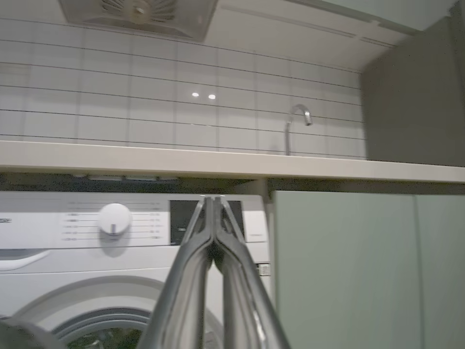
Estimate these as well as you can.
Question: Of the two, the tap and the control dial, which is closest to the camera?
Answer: the control dial

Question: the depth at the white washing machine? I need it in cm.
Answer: ~37 cm

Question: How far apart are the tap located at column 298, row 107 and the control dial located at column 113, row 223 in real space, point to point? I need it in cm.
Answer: ~89 cm

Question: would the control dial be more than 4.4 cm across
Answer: yes

